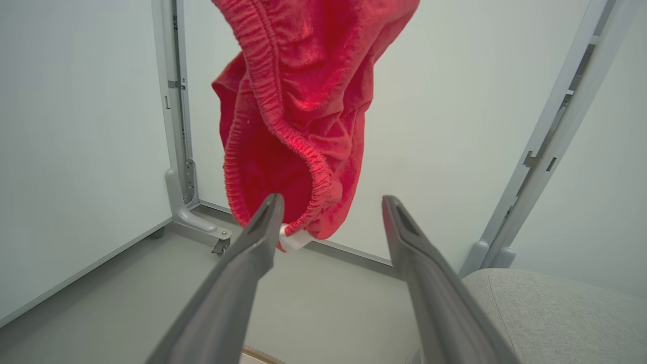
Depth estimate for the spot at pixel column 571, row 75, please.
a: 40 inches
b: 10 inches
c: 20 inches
c
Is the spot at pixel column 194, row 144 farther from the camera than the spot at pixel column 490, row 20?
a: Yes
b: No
a
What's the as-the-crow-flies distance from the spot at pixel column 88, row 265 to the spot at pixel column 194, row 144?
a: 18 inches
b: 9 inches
a
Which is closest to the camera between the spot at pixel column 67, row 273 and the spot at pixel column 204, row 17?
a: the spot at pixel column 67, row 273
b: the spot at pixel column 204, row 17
a
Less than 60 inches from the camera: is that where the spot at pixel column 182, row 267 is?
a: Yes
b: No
a
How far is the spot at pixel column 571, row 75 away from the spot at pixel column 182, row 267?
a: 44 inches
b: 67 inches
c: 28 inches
a
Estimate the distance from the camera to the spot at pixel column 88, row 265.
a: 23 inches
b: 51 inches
a
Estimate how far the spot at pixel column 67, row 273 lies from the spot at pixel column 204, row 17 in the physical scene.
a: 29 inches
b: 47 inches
a
